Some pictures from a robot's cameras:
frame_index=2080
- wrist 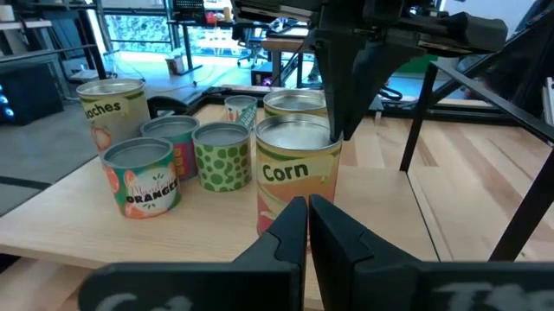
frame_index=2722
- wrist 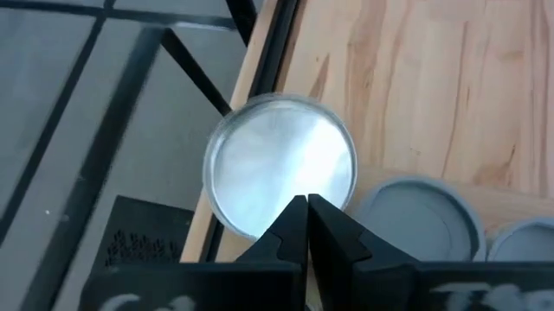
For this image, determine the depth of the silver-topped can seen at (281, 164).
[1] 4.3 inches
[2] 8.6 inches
1

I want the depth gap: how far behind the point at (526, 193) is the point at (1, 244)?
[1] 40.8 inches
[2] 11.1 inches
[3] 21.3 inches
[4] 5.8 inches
1

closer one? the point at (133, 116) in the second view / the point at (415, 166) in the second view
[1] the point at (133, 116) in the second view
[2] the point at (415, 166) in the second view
2

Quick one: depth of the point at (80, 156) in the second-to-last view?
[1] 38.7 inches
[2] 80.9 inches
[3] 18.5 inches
2

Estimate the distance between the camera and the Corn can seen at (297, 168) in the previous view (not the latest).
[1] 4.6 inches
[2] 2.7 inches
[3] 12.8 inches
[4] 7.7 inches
4

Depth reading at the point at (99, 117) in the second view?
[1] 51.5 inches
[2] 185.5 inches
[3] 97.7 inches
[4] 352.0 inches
1

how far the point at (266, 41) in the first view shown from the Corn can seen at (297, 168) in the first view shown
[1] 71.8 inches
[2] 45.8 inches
1

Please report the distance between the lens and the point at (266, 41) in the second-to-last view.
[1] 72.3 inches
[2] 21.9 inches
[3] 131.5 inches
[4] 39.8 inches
1

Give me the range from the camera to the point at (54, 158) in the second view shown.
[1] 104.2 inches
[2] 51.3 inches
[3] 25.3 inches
2

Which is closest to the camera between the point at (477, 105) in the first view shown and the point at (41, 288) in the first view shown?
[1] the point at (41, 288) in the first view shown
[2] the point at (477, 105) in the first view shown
1

